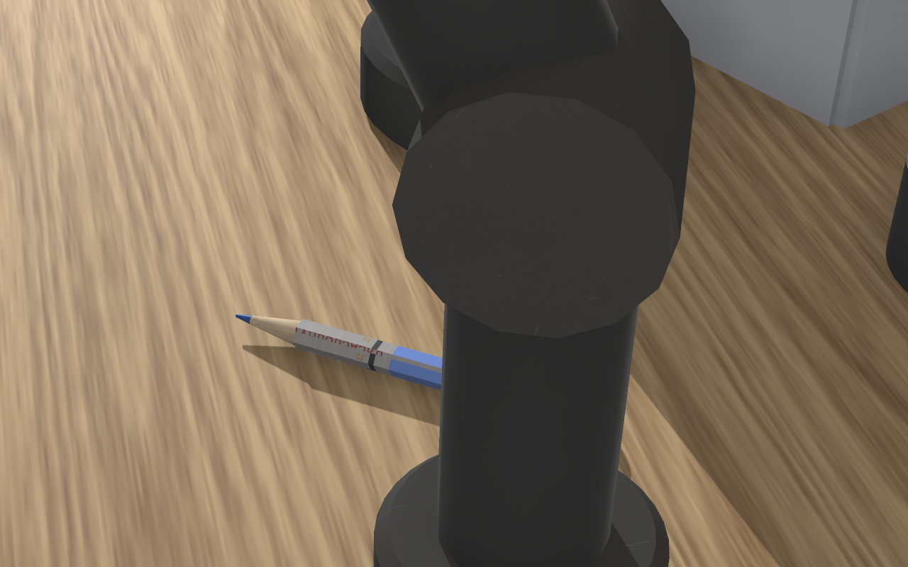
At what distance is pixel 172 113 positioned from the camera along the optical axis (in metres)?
0.671

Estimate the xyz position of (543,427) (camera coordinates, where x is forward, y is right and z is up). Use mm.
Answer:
(376, 21, -34)

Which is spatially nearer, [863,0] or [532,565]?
[532,565]

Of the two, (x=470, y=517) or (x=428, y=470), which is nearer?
(x=470, y=517)

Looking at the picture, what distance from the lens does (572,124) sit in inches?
12.52

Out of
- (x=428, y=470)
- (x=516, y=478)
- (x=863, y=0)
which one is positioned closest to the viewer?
(x=516, y=478)

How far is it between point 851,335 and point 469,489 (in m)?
0.214

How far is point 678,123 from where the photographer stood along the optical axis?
13.42 inches

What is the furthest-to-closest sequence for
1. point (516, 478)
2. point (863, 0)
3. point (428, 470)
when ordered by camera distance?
point (863, 0)
point (428, 470)
point (516, 478)

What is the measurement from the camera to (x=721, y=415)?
520mm

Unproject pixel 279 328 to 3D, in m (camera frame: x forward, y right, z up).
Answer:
(0.538, -0.058, -0.015)

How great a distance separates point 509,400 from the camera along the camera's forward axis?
37.3 centimetres

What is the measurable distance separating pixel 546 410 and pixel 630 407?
0.154m

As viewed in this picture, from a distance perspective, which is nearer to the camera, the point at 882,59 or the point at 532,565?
the point at 532,565

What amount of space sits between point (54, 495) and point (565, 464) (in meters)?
0.175

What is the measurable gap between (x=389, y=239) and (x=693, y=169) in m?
0.134

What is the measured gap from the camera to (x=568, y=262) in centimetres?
33.7

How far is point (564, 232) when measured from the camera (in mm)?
333

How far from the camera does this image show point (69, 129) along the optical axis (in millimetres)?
657

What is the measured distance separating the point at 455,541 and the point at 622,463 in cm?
10.5

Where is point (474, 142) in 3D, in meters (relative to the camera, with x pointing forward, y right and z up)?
(0.324, 0.004, 0.028)

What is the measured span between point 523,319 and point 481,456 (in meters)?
0.053

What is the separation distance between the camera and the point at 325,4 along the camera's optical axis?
2.501ft
